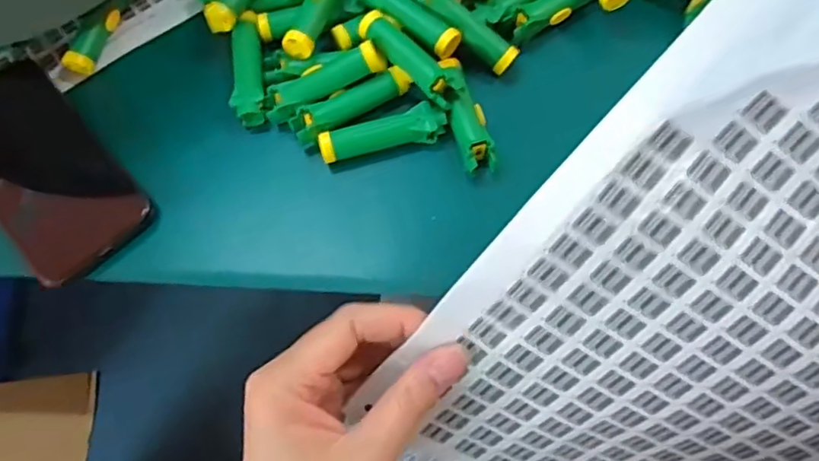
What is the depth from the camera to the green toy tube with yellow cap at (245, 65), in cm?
40.9
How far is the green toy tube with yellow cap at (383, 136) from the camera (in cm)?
38.5
